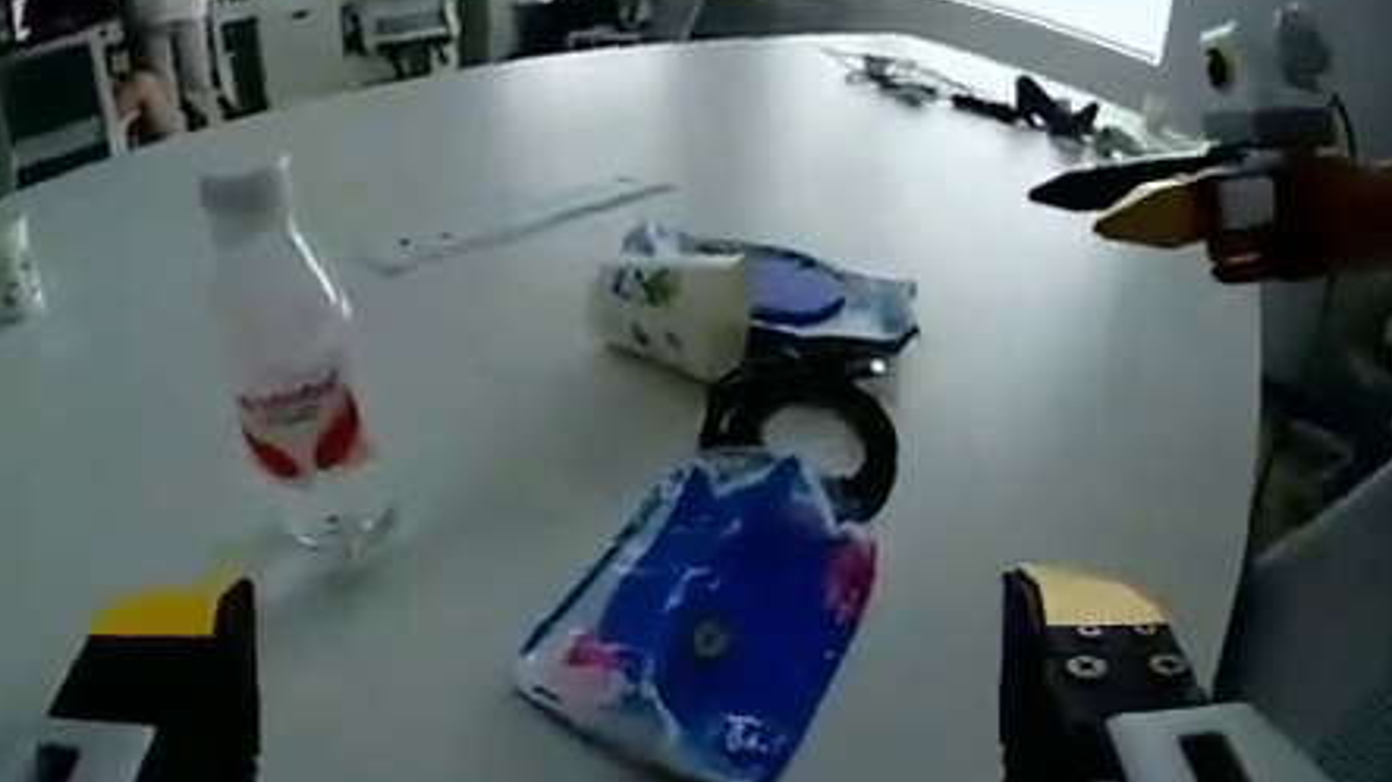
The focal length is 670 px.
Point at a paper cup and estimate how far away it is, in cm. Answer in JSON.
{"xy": [680, 312], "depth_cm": 35.2}
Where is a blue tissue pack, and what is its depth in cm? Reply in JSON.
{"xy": [692, 651], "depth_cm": 21.1}
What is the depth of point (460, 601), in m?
0.252
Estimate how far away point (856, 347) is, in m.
0.383
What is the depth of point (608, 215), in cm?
57.3
